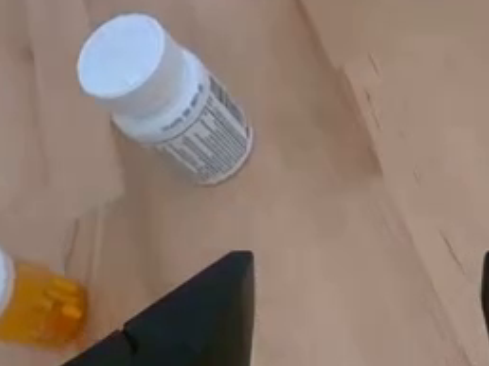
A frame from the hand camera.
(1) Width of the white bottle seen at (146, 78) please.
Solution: 48 mm
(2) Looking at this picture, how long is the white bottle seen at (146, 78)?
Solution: 100 mm
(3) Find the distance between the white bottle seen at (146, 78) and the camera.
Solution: 260 mm
